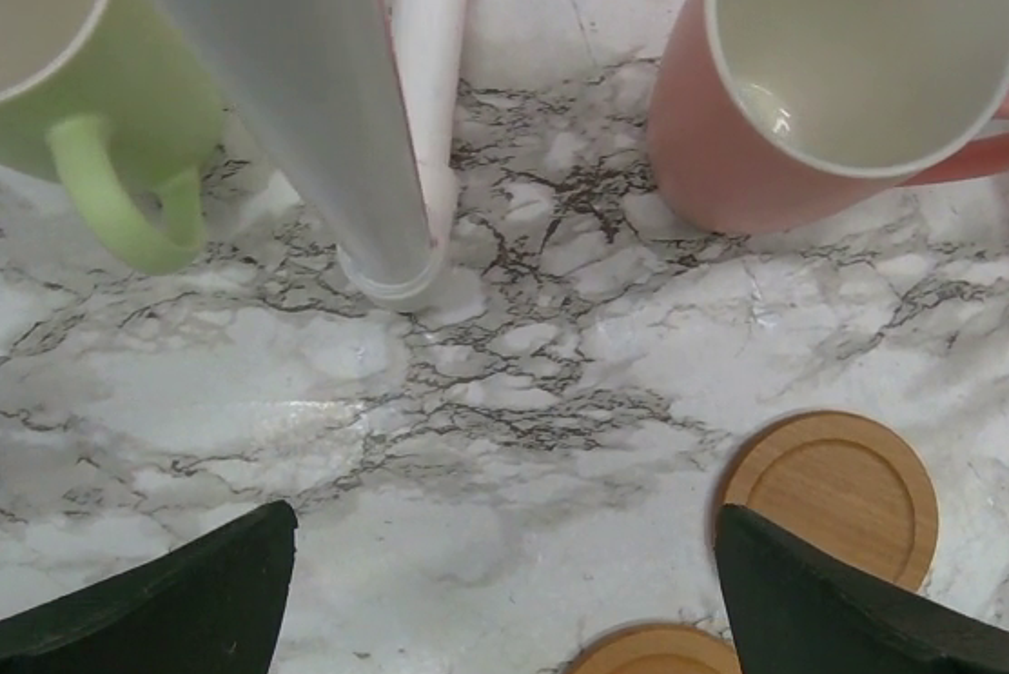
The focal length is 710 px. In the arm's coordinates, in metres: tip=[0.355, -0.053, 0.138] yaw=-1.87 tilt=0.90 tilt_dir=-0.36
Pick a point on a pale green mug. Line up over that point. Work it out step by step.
Pale green mug: at (77, 86)
Going straight down, the gripper lands at: (493, 487)
Offset right in the image ≈ -0.100 m
Offset up in the image ≈ 0.101 m
Image right, in the arm's axes = (cos(yaw), sin(yaw)) = (cos(-1.87), sin(-1.87)) = (-0.295, -0.956)
Image up, in the arm's axes = (-sin(yaw), cos(yaw)) = (0.956, -0.295)
Move = offset right × image right + offset up × image up = -0.100 × (-0.295, -0.956) + 0.101 × (0.956, -0.295) = (0.126, 0.066) m
Goal = tip + move = (0.355, -0.053) + (0.126, 0.066) = (0.481, 0.013) m
Length of the move = √(0.126² + 0.066²) = 0.142 m
Lined up already (within 0.02 m)? 0.142 ≥ 0.02, so no
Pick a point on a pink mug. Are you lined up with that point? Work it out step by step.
Pink mug: at (806, 99)
Going straight down, the gripper lands at: (493, 487)
Offset right in the image ≈ 0.112 m
Offset up in the image ≈ 0.141 m
Image right, in the arm's axes = (cos(yaw), sin(yaw)) = (cos(-1.87), sin(-1.87)) = (-0.295, -0.956)
Image up, in the arm's axes = (-sin(yaw), cos(yaw)) = (0.956, -0.295)
Move = offset right × image right + offset up × image up = 0.112 × (-0.295, -0.956) + 0.141 × (0.956, -0.295) = (0.102, -0.149) m
Goal = tip + move = (0.355, -0.053) + (0.102, -0.149) = (0.457, -0.202) m
Length of the move = √(0.102² + (-0.149)²) = 0.181 m
Lined up (within 0.02 m)? 0.181 ≥ 0.02, so no
